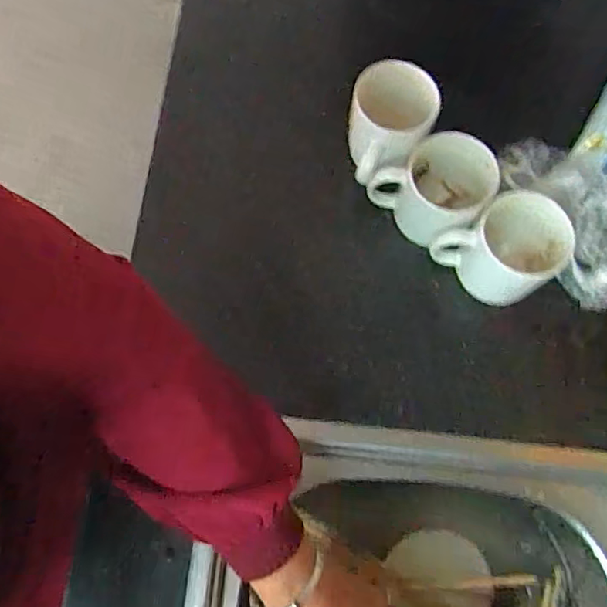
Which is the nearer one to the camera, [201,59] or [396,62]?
[396,62]

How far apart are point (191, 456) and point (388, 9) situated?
95.9cm

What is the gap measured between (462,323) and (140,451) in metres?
0.305

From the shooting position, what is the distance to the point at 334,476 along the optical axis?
462 millimetres

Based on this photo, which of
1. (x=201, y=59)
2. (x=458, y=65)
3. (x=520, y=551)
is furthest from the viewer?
(x=458, y=65)

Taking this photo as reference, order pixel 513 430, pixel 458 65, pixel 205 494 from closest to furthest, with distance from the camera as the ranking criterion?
pixel 205 494 < pixel 513 430 < pixel 458 65

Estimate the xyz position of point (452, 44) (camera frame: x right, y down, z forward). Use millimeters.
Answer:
(287, -498, 1035)

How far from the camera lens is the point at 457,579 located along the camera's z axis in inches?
19.81

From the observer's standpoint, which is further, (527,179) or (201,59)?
(201,59)

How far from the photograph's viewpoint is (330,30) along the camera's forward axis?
1062 millimetres

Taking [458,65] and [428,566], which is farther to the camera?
[458,65]

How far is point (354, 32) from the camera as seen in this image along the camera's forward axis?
3.481 feet

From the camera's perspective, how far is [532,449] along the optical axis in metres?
0.458

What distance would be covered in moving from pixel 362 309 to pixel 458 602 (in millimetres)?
293

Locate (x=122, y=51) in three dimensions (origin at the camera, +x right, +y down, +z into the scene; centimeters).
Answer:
(-60.1, -83.7, 178.8)

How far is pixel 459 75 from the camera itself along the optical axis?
108.2 centimetres

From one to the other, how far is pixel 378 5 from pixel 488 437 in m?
0.866

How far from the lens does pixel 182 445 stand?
1.065 ft

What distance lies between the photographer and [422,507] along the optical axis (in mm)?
526

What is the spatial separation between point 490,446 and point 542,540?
5.08 inches

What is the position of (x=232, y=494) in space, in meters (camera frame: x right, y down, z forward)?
(-0.043, 0.116, 0.326)

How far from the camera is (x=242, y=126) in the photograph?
621mm

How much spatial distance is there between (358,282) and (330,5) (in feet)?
2.503
